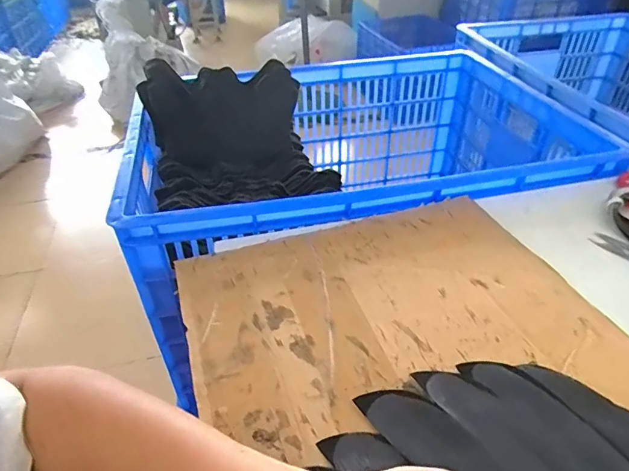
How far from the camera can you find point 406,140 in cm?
103.9

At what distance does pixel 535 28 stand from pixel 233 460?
1.262m

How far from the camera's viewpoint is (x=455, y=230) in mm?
507

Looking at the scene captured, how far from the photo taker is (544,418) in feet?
1.079

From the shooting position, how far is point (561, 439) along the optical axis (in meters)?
0.317

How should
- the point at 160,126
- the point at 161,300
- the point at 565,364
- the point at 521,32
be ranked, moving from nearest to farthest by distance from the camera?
the point at 565,364 < the point at 161,300 < the point at 160,126 < the point at 521,32

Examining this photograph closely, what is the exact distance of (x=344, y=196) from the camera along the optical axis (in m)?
0.534

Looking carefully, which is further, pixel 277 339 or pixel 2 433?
pixel 277 339

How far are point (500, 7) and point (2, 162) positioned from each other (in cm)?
259.9

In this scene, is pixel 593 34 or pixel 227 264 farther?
pixel 593 34

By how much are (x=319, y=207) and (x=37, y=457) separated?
0.363m

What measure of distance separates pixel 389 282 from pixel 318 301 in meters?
0.075

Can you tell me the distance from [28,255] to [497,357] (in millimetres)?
1753

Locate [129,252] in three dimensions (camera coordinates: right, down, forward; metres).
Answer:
(-0.215, 0.020, 0.514)

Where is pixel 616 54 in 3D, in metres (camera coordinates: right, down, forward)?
(0.798, -0.479, 1.221)

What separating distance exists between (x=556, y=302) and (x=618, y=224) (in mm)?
164

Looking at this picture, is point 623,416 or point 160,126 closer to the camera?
point 623,416

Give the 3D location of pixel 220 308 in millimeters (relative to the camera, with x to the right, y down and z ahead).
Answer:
(-90, 70, 425)

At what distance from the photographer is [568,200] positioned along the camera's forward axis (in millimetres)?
560

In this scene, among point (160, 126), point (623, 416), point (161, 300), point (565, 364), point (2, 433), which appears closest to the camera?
point (2, 433)

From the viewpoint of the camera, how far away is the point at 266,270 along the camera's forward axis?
46.1 cm

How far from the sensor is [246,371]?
14.44 inches

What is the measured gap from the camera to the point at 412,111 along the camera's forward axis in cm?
100.8
